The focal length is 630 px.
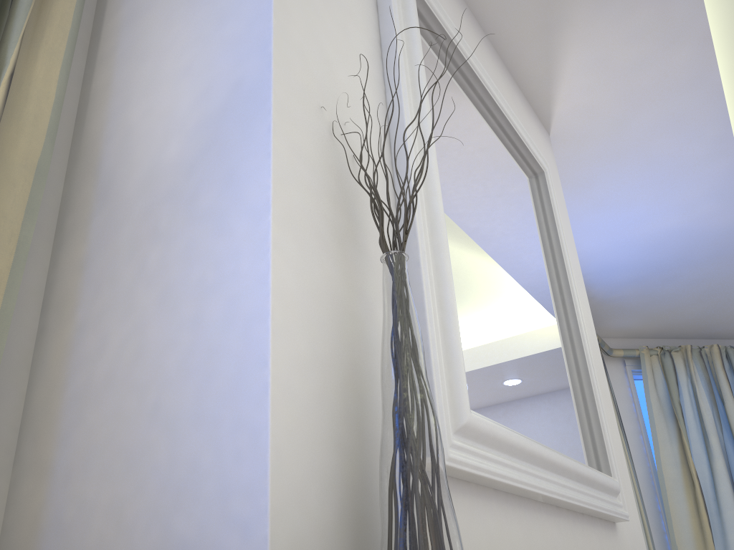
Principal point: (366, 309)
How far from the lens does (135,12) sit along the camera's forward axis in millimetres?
945

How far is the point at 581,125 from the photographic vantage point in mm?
2024

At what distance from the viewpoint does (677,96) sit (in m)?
1.93

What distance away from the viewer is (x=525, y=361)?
3.65ft

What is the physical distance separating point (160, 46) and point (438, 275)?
49cm

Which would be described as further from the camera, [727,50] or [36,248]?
[727,50]

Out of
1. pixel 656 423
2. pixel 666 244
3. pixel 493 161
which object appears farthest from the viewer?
pixel 656 423

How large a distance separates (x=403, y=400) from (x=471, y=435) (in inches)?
9.1

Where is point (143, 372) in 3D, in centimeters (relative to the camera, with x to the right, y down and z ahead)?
(-23, 6, 64)

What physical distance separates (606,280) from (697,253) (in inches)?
15.7

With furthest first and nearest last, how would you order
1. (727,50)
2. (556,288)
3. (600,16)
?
1. (727,50)
2. (600,16)
3. (556,288)

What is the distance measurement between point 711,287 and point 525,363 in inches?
99.0

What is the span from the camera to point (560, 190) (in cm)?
193

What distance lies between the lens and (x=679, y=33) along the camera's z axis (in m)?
1.71

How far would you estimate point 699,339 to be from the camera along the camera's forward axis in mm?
3797

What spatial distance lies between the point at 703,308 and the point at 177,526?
136 inches

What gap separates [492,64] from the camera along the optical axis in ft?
5.39

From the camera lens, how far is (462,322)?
914 mm

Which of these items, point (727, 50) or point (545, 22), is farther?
point (727, 50)

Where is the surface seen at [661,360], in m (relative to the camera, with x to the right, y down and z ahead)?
(1.66, 0.29, 3.58)

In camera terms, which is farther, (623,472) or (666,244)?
(666,244)

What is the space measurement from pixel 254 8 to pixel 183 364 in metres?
0.44

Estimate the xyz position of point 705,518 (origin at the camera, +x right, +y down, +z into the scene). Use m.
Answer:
(1.70, 1.05, 3.18)
